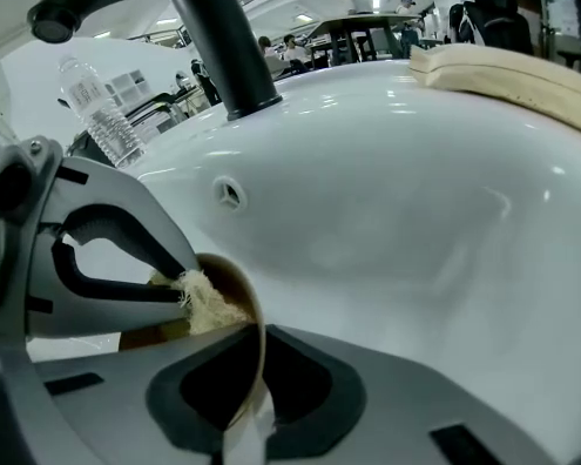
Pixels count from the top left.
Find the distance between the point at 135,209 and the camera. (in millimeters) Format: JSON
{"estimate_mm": 72}
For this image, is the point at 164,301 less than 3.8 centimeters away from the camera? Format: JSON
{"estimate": false}
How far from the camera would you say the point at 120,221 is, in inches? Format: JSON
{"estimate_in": 2.8}
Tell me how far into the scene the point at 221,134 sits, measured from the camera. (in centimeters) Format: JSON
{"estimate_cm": 10.6}
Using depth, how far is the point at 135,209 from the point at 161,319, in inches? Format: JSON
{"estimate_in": 2.6}
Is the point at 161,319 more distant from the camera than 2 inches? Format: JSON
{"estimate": true}
